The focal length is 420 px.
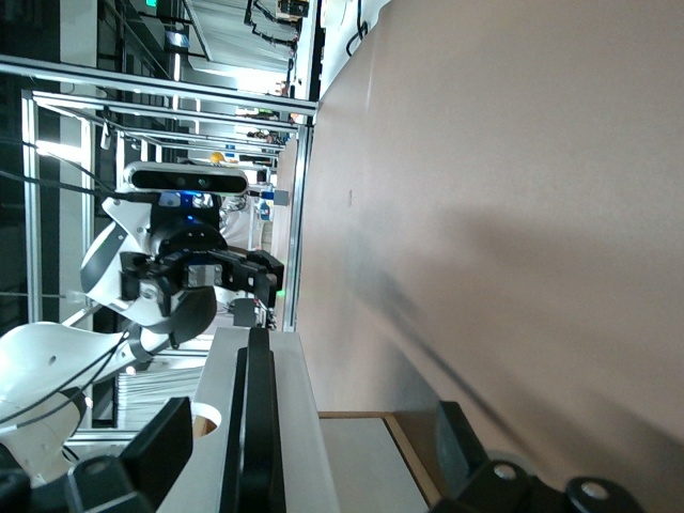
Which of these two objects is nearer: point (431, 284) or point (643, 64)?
point (643, 64)

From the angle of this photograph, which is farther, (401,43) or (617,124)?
(401,43)

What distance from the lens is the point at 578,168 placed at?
0.216 metres

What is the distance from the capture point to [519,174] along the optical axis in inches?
10.43

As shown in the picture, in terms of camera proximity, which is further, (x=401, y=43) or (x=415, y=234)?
(x=401, y=43)

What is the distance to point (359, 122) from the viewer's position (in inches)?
28.46

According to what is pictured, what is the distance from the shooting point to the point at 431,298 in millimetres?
385

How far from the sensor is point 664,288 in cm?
16.6

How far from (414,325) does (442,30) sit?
29.2cm

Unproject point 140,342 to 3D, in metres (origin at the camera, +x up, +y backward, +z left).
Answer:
(-0.135, -0.660, 0.328)

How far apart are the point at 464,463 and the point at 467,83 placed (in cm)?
31.1

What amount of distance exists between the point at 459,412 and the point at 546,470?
13.3 centimetres

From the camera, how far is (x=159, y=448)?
12.4 centimetres

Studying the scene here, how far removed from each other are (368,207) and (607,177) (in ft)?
1.452

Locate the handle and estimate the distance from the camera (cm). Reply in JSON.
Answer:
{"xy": [257, 426], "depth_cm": 20.0}

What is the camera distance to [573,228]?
216 millimetres

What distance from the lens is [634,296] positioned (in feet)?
0.587

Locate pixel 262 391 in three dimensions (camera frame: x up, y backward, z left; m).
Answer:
(-0.075, -0.231, 0.046)
